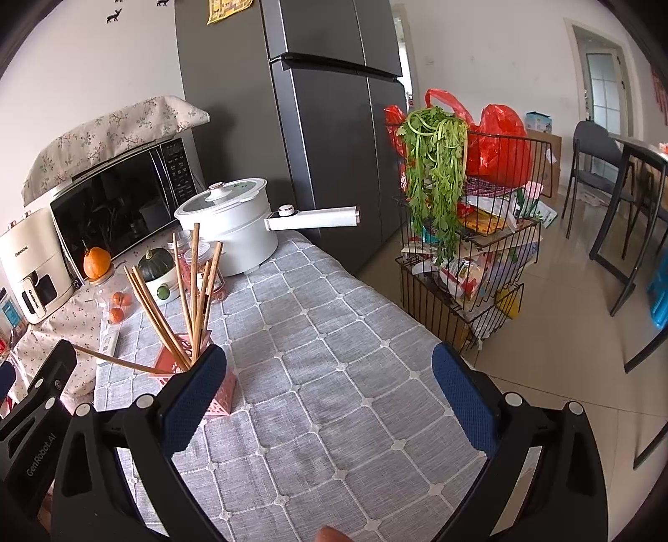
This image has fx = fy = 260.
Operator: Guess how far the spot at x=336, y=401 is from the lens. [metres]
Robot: 0.298 meters
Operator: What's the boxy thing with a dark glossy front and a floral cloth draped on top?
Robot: It's a microwave oven.
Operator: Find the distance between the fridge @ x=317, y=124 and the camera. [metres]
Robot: 0.619 meters
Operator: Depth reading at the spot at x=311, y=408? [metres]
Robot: 0.295 meters
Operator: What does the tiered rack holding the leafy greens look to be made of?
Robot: It looks like it's made of dark metal wire.
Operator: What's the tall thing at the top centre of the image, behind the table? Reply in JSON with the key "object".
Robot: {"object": "fridge"}
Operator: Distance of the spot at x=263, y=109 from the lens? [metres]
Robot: 0.603 meters
